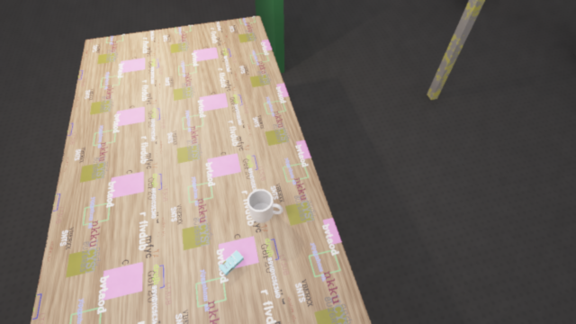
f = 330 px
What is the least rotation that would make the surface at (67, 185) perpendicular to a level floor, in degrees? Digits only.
90
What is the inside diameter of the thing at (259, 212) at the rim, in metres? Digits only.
0.067
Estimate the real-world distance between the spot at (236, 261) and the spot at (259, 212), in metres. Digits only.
0.149
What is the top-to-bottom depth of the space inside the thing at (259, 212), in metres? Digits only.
0.075
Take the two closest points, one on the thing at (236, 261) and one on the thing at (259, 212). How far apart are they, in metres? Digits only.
0.108
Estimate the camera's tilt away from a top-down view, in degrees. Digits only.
36
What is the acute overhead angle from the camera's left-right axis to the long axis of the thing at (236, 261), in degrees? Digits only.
45
